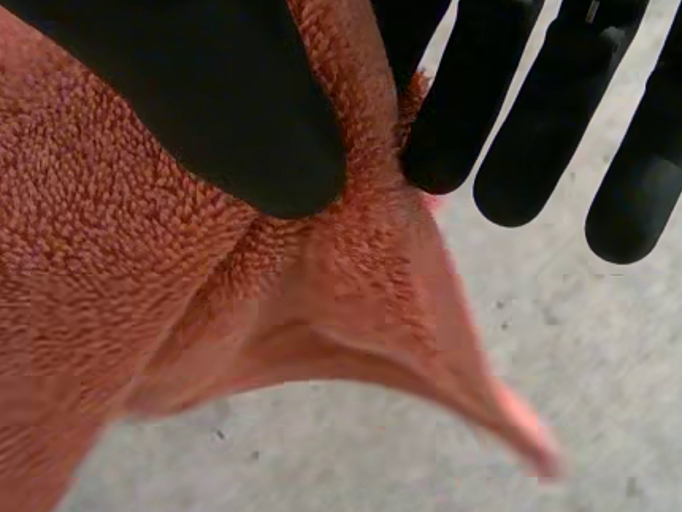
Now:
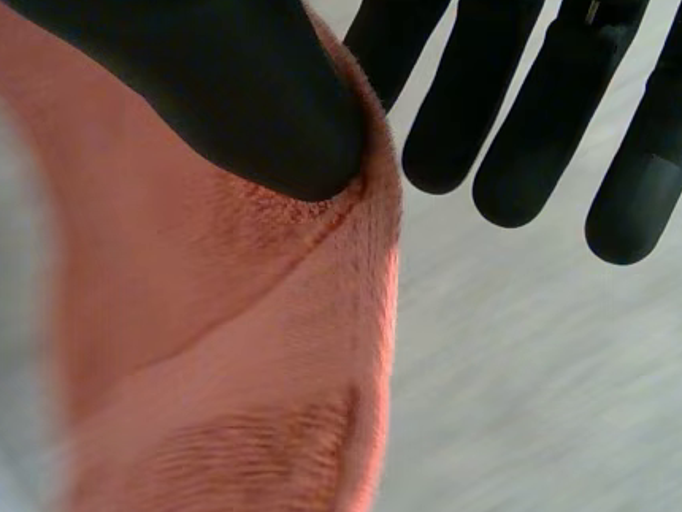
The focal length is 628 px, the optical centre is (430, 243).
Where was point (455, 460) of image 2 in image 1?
out of view
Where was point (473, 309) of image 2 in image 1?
out of view
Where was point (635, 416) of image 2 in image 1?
out of view
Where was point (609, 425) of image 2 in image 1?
out of view
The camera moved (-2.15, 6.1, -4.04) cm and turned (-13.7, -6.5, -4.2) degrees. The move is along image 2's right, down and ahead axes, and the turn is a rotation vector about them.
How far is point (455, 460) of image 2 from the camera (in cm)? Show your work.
Match in image 1: out of view, so can't triangulate
Depth by eye ≈ 56.0 cm
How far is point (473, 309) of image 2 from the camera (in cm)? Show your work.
Match in image 1: out of view, so can't triangulate
Depth by eye ≈ 57.5 cm
